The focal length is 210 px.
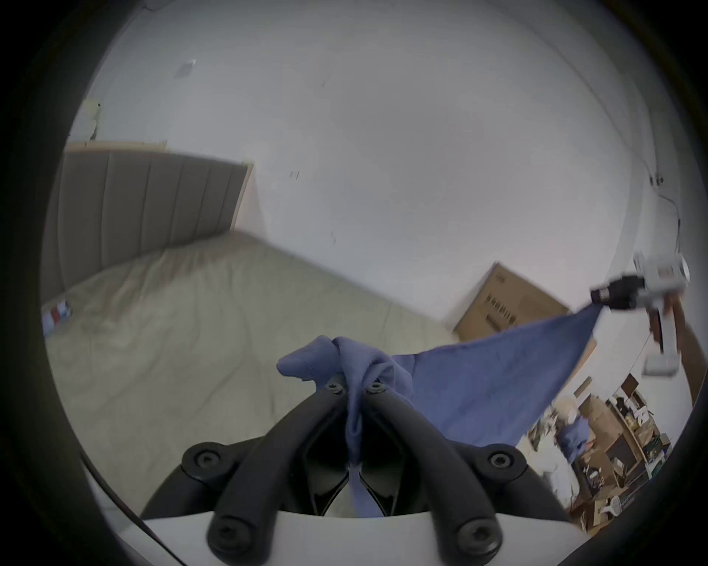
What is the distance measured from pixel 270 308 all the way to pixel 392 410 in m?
0.618

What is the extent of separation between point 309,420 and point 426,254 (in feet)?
3.693

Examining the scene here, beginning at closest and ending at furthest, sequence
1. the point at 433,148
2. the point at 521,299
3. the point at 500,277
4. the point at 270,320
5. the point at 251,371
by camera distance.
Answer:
the point at 251,371 → the point at 270,320 → the point at 521,299 → the point at 433,148 → the point at 500,277

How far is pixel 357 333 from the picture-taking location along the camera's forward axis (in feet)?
2.363

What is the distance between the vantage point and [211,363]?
13.93 inches

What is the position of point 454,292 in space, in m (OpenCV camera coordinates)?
(0.597, 0.053, 1.160)

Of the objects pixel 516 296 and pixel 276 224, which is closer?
pixel 516 296

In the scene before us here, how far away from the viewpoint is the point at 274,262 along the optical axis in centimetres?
91.6

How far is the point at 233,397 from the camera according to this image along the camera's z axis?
321mm

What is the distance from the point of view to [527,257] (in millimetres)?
1029

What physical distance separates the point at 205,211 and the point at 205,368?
741mm

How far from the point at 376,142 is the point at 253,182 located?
0.704m

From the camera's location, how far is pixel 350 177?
97.8cm

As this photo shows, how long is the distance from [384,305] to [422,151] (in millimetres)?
827

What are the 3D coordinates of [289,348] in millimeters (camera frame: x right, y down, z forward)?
(-170, 169, 515)

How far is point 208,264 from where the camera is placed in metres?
0.652

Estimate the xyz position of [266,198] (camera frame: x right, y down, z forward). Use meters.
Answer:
(-0.488, -0.474, 1.031)

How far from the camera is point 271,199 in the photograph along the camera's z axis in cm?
103.5

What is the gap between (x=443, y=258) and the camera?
1.093 meters

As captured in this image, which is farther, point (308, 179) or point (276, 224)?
point (276, 224)

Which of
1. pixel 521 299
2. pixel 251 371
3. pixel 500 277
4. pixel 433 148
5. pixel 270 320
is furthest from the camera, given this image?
pixel 500 277

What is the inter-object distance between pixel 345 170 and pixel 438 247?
2.112ft

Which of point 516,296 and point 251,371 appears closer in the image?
point 251,371
